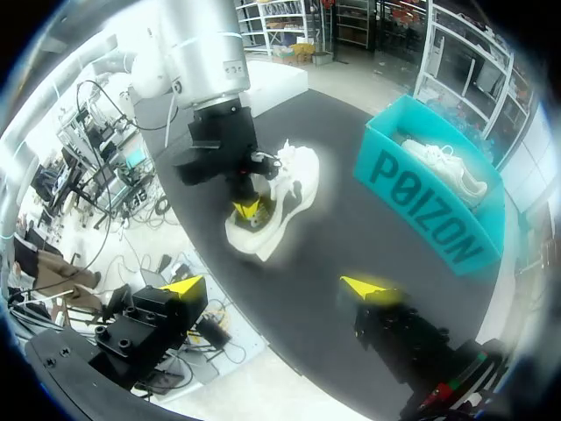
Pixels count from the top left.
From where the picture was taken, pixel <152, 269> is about 117.6cm away.
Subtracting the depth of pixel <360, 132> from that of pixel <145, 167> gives 113.3cm.
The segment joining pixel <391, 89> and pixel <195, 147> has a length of 326.6cm.
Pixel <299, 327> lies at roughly 30.1cm from the camera.
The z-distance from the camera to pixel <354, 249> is 35.3cm.
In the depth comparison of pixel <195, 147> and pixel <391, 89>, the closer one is pixel <195, 147>.
